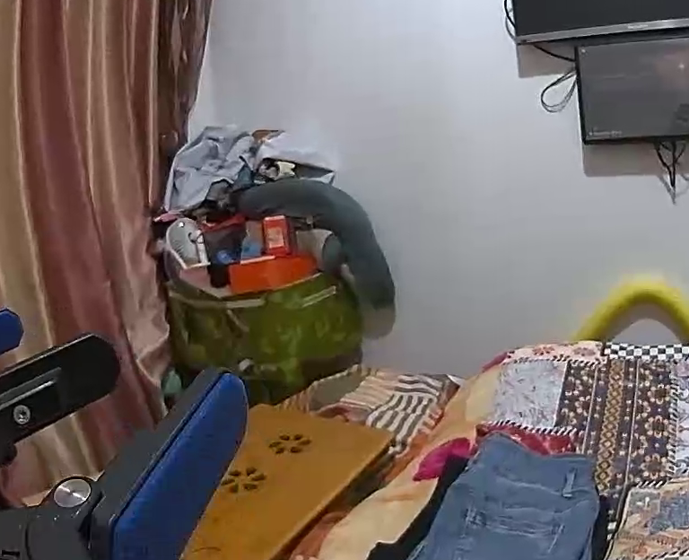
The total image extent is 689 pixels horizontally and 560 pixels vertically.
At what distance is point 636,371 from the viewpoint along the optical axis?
2.713 ft

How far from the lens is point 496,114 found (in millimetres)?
1603

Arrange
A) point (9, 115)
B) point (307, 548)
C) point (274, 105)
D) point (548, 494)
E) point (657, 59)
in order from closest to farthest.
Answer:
point (548, 494), point (307, 548), point (657, 59), point (9, 115), point (274, 105)

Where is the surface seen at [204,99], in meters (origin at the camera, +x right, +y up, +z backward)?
(-0.627, 0.748, -2.250)

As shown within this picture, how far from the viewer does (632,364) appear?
0.847m

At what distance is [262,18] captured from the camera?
2.049 meters

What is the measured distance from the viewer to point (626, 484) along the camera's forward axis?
2.237 feet

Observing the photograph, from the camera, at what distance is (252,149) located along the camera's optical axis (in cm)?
192.5

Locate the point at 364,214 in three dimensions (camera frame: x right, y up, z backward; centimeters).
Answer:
(6.6, 22.0, -185.3)

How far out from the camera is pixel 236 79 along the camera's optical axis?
2.187 meters

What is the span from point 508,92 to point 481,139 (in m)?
0.172

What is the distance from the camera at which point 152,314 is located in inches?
76.19

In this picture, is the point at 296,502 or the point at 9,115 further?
the point at 9,115

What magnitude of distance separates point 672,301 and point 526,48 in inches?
34.87

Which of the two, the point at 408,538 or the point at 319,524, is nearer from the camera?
the point at 408,538

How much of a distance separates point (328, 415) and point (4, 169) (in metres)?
1.214

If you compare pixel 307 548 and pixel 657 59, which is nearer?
pixel 307 548

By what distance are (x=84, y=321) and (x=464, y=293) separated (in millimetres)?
1270

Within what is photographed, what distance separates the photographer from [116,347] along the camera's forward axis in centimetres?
174.6

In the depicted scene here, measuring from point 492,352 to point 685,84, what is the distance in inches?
41.69

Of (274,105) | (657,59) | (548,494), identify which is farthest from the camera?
(274,105)

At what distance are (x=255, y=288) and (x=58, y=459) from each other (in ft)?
2.780

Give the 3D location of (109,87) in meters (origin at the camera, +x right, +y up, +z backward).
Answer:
(-0.894, 0.657, -1.813)
